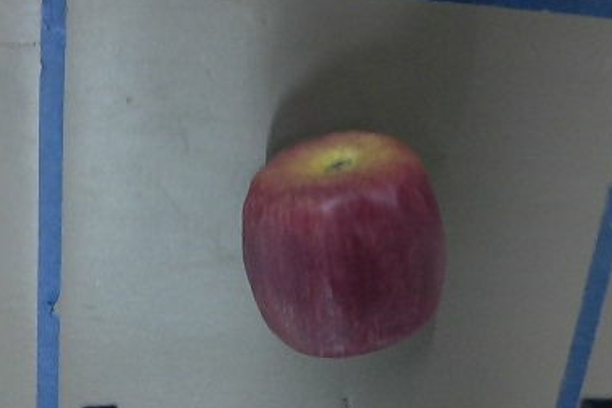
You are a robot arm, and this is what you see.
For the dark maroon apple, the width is 0.071 meters.
